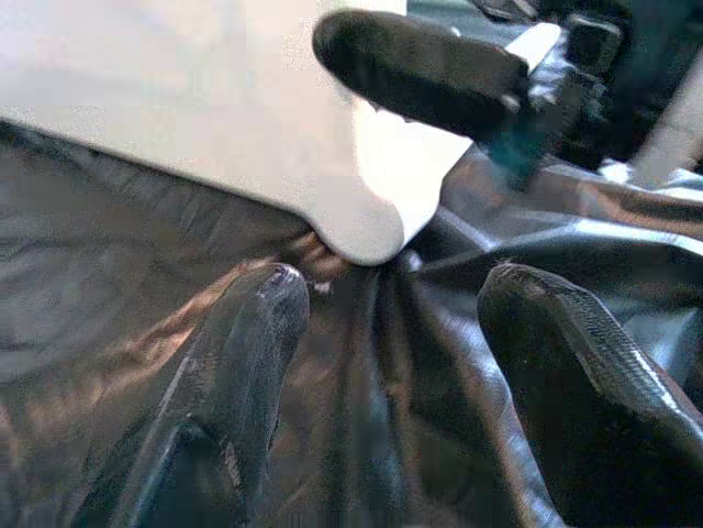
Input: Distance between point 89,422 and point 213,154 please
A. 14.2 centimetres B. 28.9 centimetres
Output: A
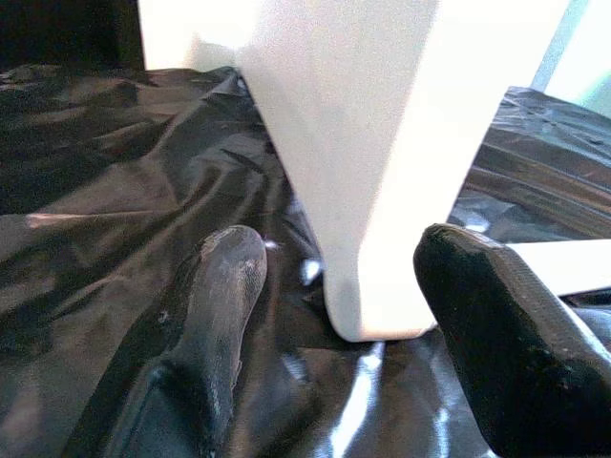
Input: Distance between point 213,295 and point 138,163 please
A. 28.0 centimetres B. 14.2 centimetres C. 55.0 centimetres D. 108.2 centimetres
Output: A
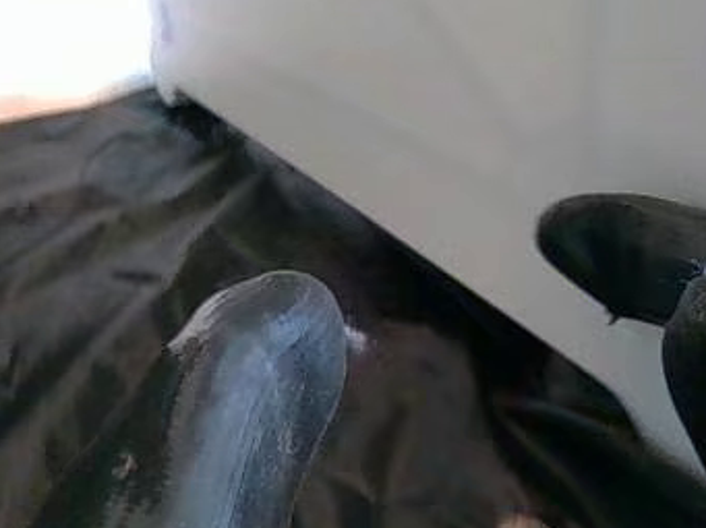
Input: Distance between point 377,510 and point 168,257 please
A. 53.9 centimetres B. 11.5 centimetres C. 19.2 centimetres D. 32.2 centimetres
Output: C
